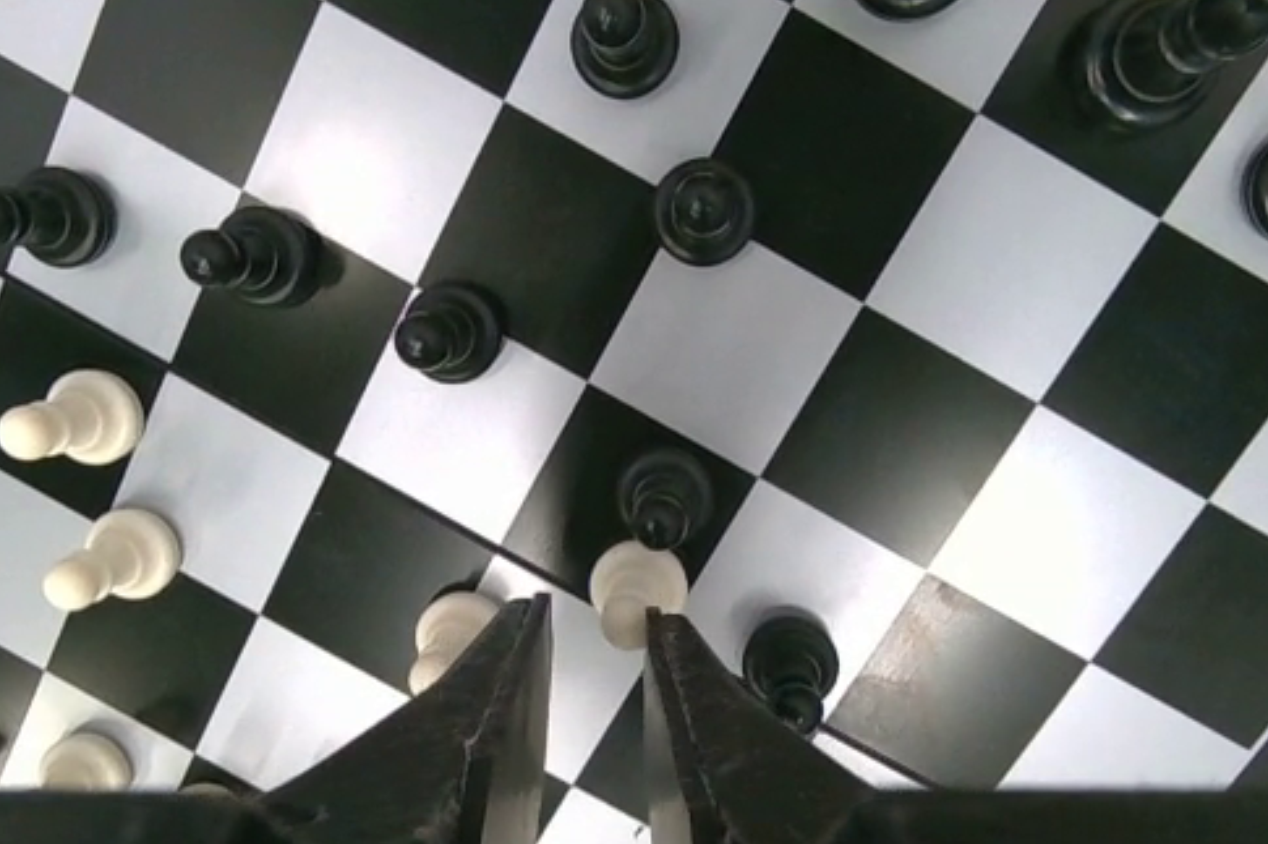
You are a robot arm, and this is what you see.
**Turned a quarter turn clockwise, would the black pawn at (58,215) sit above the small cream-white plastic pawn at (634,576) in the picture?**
yes

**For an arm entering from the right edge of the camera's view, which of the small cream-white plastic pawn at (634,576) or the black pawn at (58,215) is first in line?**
the small cream-white plastic pawn

